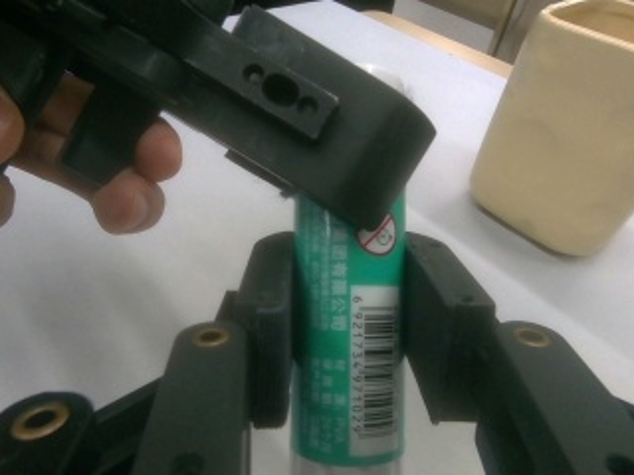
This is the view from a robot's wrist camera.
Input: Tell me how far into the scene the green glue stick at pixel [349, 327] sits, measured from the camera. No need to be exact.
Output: 7 cm or so.
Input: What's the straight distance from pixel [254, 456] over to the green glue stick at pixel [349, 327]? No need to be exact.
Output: The distance is about 11 cm.
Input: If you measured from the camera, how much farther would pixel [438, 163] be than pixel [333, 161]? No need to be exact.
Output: Pixel [438, 163] is farther by 23 cm.
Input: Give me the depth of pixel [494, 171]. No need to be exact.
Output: 25 cm or so.
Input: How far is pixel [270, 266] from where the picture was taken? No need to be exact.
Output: It's roughly 8 cm from the lens.
